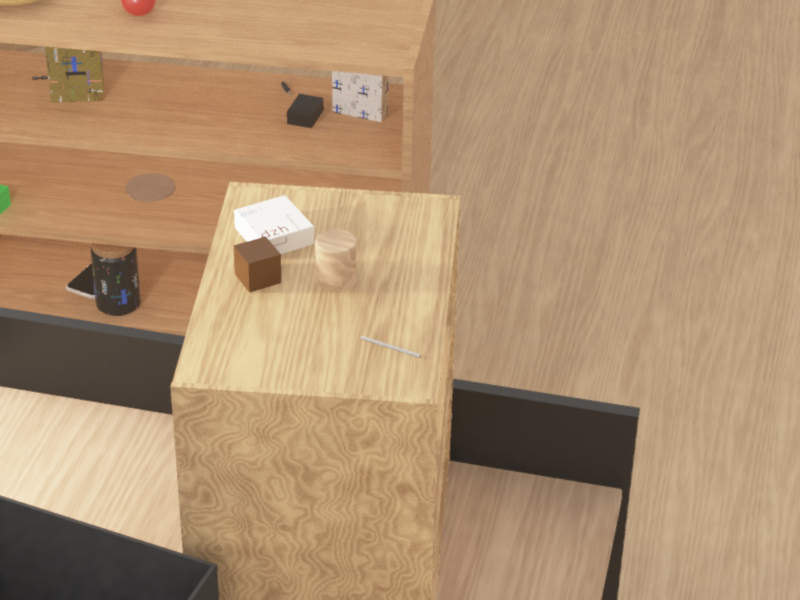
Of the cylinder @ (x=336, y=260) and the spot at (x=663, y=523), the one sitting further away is the spot at (x=663, y=523).
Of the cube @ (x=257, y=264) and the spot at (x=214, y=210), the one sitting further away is the spot at (x=214, y=210).
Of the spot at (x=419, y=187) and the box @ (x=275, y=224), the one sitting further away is the spot at (x=419, y=187).
